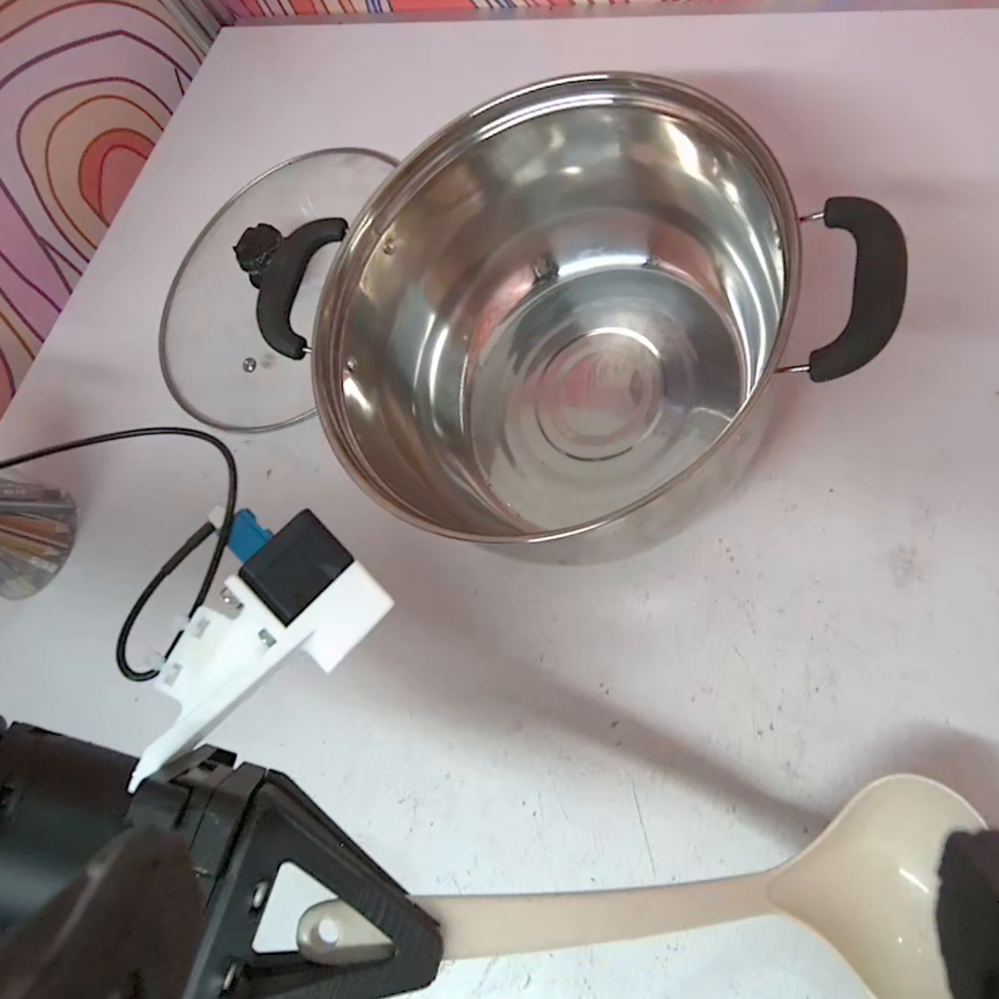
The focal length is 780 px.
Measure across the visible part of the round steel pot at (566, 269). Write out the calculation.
Actual span ≈ 25.3 cm
Opposite edges: (349, 473), (782, 177)
Span in the image = √((782 − 349)² + (473 − 177)²) = 525 px
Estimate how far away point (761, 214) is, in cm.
39.2
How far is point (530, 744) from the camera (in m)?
0.427
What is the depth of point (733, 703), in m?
0.403
